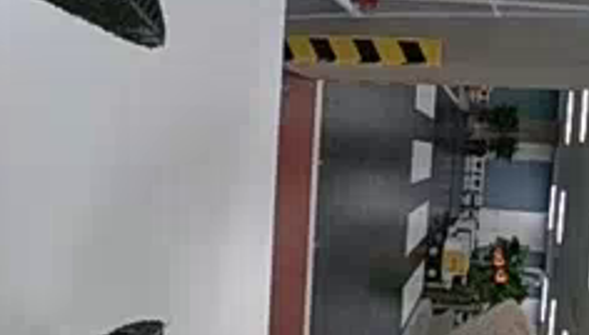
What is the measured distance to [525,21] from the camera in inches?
77.68

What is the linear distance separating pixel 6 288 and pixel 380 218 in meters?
4.929

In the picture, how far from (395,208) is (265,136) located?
17.701ft

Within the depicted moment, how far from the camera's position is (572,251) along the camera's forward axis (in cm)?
902.1

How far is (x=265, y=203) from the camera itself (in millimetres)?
626

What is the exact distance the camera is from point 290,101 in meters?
2.823

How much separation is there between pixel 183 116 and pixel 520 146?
11274 millimetres

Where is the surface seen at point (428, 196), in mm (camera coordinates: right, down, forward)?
(2126, 455, 8374)

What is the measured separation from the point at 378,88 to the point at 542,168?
6.860 metres

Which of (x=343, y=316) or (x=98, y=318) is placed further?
(x=343, y=316)

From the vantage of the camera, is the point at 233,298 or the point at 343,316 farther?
the point at 343,316

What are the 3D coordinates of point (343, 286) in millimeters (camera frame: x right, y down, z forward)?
(371, 883, 3999)

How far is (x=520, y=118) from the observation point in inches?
418.39

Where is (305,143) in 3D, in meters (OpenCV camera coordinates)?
(0.074, -0.132, 3.073)

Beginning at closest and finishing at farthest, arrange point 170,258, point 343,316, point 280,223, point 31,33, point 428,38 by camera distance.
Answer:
point 31,33 < point 170,258 < point 428,38 < point 280,223 < point 343,316

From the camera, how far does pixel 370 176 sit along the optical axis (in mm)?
4634

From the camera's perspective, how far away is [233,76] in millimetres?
541

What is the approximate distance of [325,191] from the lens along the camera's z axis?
345.5 centimetres

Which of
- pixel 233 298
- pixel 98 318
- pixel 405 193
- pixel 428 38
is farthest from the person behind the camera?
pixel 405 193

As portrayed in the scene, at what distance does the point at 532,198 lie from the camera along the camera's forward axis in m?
10.113

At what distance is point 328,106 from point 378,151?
155.8 cm

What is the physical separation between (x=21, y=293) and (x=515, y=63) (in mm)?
2031

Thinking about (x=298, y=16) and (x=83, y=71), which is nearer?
(x=83, y=71)
